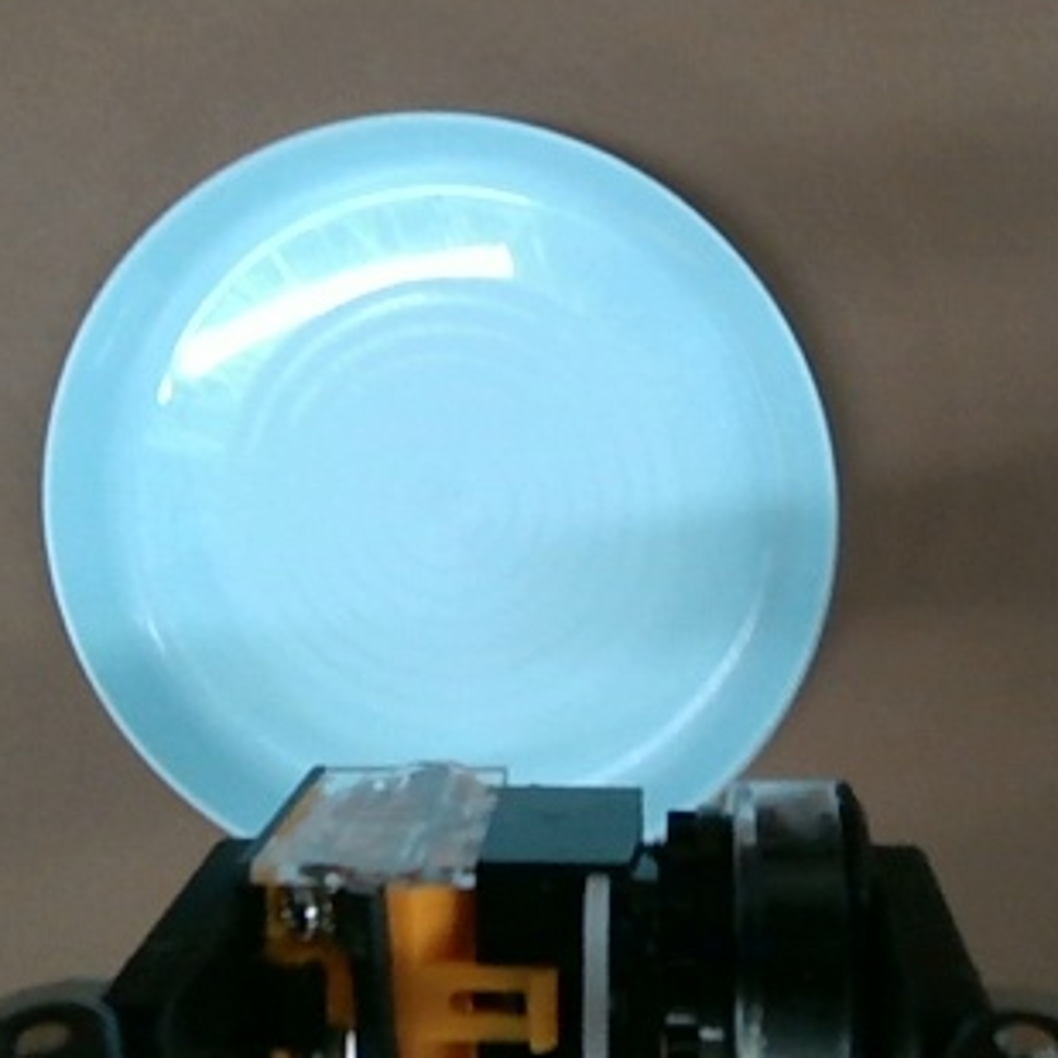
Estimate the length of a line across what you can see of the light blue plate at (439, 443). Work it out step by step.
Real span ≈ 18.2 cm
Edges: (44, 479), (828, 459)
Apparent span = sqrt((828 - 44)^2 + (479 - 459)^2) = 784 px
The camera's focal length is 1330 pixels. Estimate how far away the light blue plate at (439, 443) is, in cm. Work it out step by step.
Depth = focal length * real span / apparent span = 1330 * 18.2 / 784 = 30.9 cm
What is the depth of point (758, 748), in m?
0.317
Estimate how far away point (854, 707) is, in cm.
33.0
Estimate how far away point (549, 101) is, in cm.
31.1
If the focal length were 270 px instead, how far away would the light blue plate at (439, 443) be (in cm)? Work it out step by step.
Depth = focal length * real span / apparent span = 270 * 18.2 / 784 = 6.3 cm
